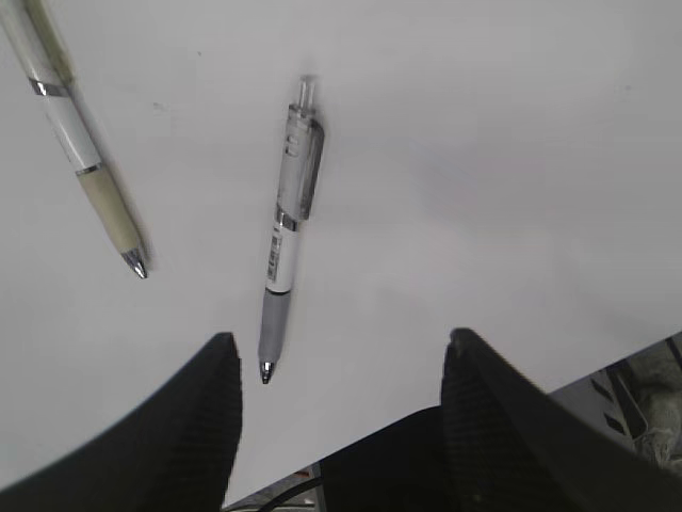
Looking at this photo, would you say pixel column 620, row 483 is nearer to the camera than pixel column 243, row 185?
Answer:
Yes.
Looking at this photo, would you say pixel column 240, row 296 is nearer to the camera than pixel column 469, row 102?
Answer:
No.
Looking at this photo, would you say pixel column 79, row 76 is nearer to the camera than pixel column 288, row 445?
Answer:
Yes.
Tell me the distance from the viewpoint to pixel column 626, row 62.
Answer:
7.7 in.
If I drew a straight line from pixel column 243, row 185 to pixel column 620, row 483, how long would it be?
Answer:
7.5 in.
